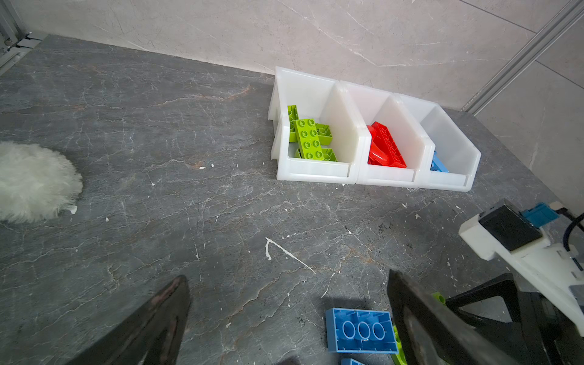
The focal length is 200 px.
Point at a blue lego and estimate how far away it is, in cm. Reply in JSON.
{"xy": [359, 331], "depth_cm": 20.2}
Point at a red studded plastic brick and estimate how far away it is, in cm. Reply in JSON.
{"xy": [382, 138], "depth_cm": 36.3}
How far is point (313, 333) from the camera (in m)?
0.203
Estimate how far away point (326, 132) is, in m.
0.362
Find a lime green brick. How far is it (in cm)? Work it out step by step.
Position in the image: (305, 126)
Edges: (303, 119), (313, 159)
Size in pixels = √((313 − 303)² + (159 − 119)²) = 41 px
True size ≈ 6.0 cm
Depth = focal length × true size ÷ size in pixels = 200 × 6.0 ÷ 41 = 29.3 cm
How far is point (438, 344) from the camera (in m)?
0.066
